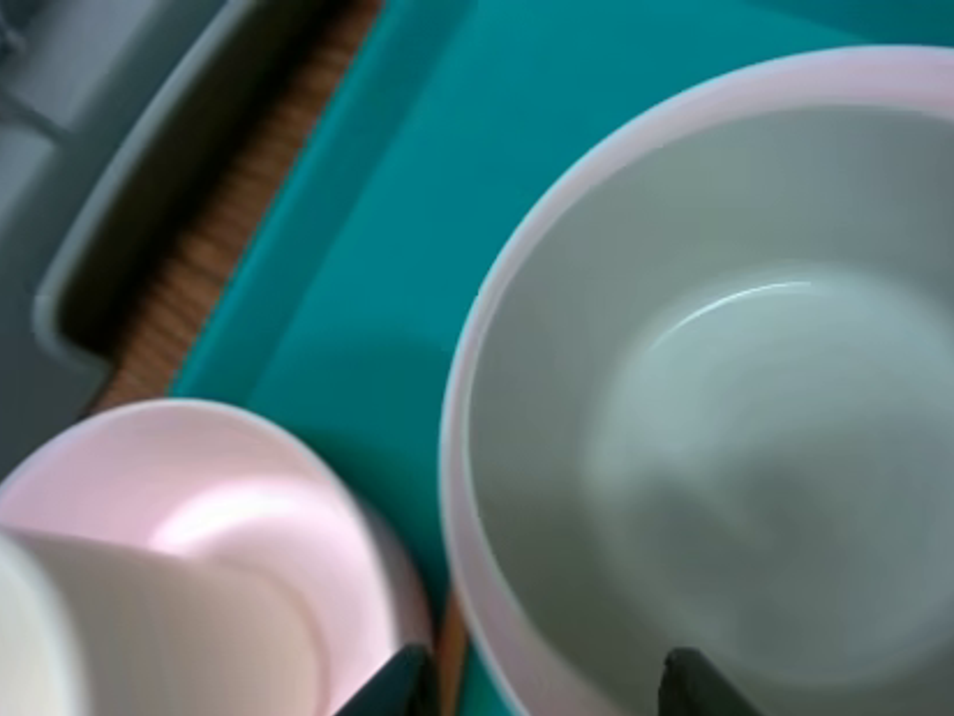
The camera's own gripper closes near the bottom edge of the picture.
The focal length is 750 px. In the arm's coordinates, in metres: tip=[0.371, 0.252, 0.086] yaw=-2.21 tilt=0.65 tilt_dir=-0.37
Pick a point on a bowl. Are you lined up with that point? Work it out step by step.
Bowl: at (862, 442)
Where the gripper would land if it went straight down: (617, 629)
Gap right in the image ≈ 0.056 m
Gap up in the image ≈ 0.043 m
Image right, in the arm's axes = (cos(yaw), sin(yaw)) = (cos(-2.21), sin(-2.21)) = (-0.597, -0.803)
Image up, in the arm's axes = (-sin(yaw), cos(yaw)) = (0.803, -0.597)
Move = gap right · image right + gap up · image up = 0.056 · (-0.597, -0.803) + 0.043 · (0.803, -0.597) = (0.001, -0.071) m
New position = tip + move = (0.371, 0.252) + (0.001, -0.071) = (0.372, 0.181) m
Length of the move = √(0.001² + (-0.071)²) = 0.071 m
Lined up (within 0.02 m)? 0.071 ≥ 0.02, so no
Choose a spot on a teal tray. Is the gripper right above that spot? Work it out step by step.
Teal tray: at (493, 81)
Where the gripper would land if it went straight down: (617, 629)
Gap right in the image ≈ -0.035 m
Gap up in the image ≈ 0.153 m
Image right, in the arm's axes = (cos(yaw), sin(yaw)) = (cos(-2.21), sin(-2.21)) = (-0.597, -0.803)
Image up, in the arm's axes = (-sin(yaw), cos(yaw)) = (0.803, -0.597)
Move = gap right · image right + gap up · image up = -0.035 · (-0.597, -0.803) + 0.153 · (0.803, -0.597) = (0.144, -0.063) m
New position = tip + move = (0.371, 0.252) + (0.144, -0.063) = (0.515, 0.189) m
Length of the move = √(0.144² + (-0.063)²) = 0.157 m
Lined up (within 0.02 m)? 0.157 ≥ 0.02, so no
